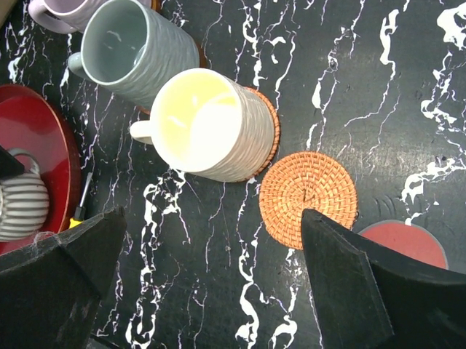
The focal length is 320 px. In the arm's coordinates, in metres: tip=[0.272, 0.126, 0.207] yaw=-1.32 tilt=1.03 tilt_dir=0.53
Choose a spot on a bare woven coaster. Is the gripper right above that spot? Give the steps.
Bare woven coaster: pixel (306, 182)
Going straight down, the gripper lands at: (294, 211)
Gap right in the picture ≈ 0.013 m
Gap up in the picture ≈ 0.029 m
Picture right, in the arm's axes = (cos(yaw), sin(yaw)) = (cos(-1.32), sin(-1.32)) = (0.248, -0.969)
Picture up, in the arm's axes = (-sin(yaw), cos(yaw)) = (0.969, 0.248)
Move = gap right · picture right + gap up · picture up = 0.013 · (0.248, -0.969) + 0.029 · (0.969, 0.248) = (0.031, -0.005) m
Goal = tip + move = (0.272, 0.126) + (0.031, -0.005) = (0.303, 0.121) m
Distance to move = √(0.031² + (-0.005)²) = 0.031 m
Lined up (within 0.02 m)? 0.031 ≥ 0.02, so no
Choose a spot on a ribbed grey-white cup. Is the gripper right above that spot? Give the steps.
Ribbed grey-white cup: pixel (127, 32)
Going straight down, the gripper lands at: (294, 211)
Gap right in the picture ≈ -0.166 m
Gap up in the picture ≈ 0.199 m
Picture right, in the arm's axes = (cos(yaw), sin(yaw)) = (cos(-1.32), sin(-1.32)) = (0.248, -0.969)
Picture up, in the arm's axes = (-sin(yaw), cos(yaw)) = (0.969, 0.248)
Move = gap right · picture right + gap up · picture up = -0.166 · (0.248, -0.969) + 0.199 · (0.969, 0.248) = (0.152, 0.210) m
Goal = tip + move = (0.272, 0.126) + (0.152, 0.210) = (0.424, 0.336) m
Distance to move = √(0.152² + 0.210²) = 0.259 m
Lined up (within 0.02 m)? 0.259 ≥ 0.02, so no
